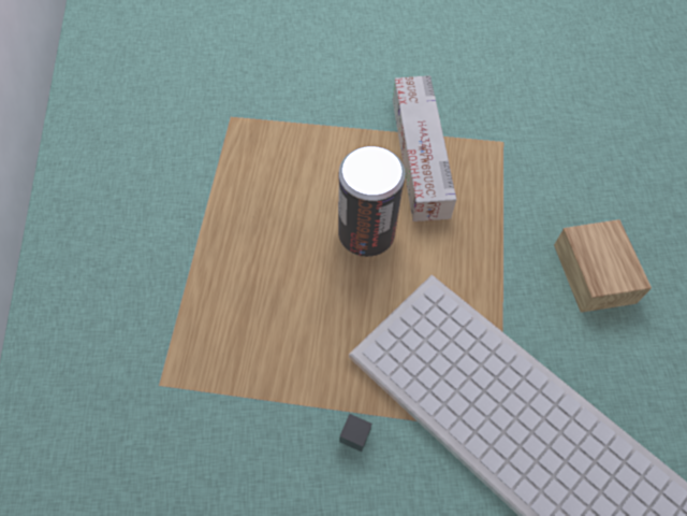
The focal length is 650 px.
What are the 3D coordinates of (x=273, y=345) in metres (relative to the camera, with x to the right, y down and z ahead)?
(-0.075, 0.093, 0.687)

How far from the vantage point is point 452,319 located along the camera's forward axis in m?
0.691

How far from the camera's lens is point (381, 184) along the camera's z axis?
2.106ft

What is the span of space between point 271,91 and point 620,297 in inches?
19.51

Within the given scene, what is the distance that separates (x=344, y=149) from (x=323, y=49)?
17.8cm

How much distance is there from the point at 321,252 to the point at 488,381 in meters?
0.231

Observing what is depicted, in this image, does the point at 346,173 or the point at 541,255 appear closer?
the point at 346,173

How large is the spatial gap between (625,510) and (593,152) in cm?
42.2

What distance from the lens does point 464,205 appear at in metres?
0.778

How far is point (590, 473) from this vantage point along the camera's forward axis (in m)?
0.614

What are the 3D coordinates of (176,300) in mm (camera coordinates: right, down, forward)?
(-185, 47, 712)

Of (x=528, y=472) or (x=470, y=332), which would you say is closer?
(x=528, y=472)

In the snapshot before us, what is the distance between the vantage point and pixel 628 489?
0.611 meters

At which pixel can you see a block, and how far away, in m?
(601,266), 0.698 m

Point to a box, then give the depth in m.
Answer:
(423, 149), 0.766 m

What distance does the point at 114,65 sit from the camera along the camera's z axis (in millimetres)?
885

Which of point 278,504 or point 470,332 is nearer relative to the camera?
point 278,504

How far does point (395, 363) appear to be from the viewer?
2.173 ft

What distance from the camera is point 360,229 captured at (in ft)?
2.258

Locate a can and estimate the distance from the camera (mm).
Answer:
(369, 200), 639 mm

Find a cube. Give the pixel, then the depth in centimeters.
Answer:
(355,432), 62.1 centimeters
